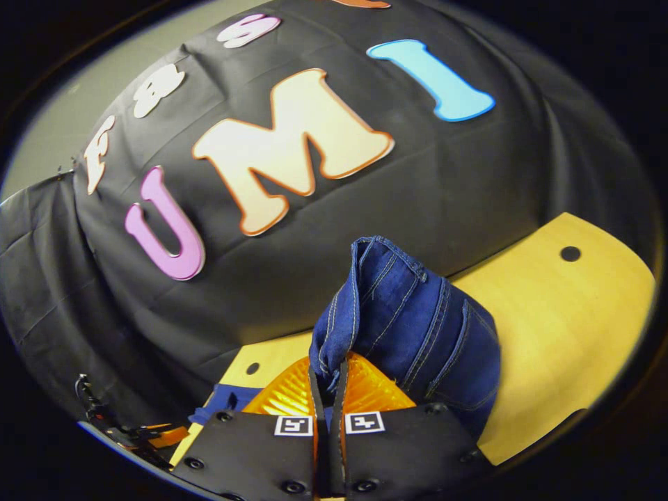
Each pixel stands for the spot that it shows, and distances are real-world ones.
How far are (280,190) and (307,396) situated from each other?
480 millimetres

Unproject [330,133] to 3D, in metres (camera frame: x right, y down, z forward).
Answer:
(-0.005, -0.291, 0.426)

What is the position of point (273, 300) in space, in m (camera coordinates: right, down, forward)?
(-0.169, 0.159, 0.599)

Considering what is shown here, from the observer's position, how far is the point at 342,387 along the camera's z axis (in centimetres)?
8.6

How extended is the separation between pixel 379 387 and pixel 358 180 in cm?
45.1

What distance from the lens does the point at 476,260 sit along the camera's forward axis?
1.527ft

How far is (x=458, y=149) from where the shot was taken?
0.406m

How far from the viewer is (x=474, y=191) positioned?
0.439 meters

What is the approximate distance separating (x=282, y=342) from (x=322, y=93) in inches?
27.54

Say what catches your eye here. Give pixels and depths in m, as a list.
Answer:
- waist (410,321): 0.134 m

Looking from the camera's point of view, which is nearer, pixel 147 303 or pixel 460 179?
pixel 460 179

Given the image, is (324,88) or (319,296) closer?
(324,88)

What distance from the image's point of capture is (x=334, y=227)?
1.663 feet

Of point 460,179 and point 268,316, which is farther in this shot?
point 268,316

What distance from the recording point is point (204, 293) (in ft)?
1.989

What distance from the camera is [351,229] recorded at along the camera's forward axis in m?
0.506

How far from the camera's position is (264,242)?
1.758 feet

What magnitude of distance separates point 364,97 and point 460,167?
0.928ft
